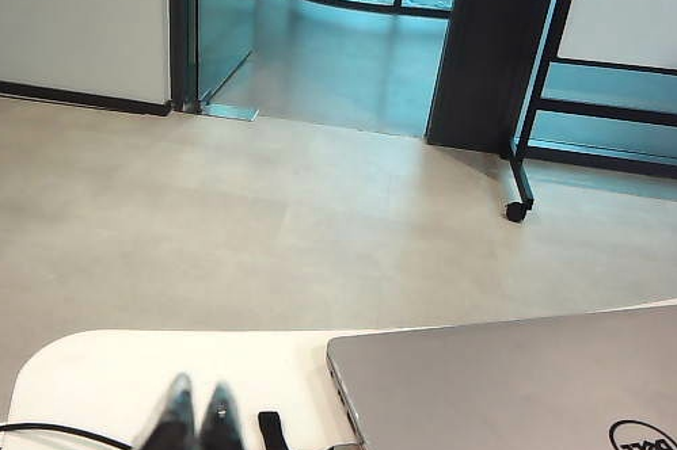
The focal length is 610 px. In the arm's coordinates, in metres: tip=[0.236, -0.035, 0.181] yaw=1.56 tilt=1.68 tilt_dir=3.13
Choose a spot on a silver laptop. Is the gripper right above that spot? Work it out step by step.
Silver laptop: pixel (520, 407)
Spot straight below the gripper: below the picture
Error right in the picture: about 0.175 m
Error up in the picture: about 0.222 m
Picture right, in the arm's axes = (cos(yaw), sin(yaw)) = (cos(1.56), sin(1.56)) = (0.011, 1.000)
Picture up, in the arm's axes = (-sin(yaw), cos(yaw)) = (-1.000, 0.011)
Move = error right * picture right + error up * picture up = 0.175 * (0.011, 1.000) + 0.222 * (-1.000, 0.011) = (-0.220, 0.177) m
Target = tip + move = (0.236, -0.035) + (-0.220, 0.177) = (0.016, 0.142) m
Distance to move = sqrt((-0.220)^2 + 0.177^2) = 0.282 m
Lined up (within 0.02 m)? 0.282 >= 0.02, so no
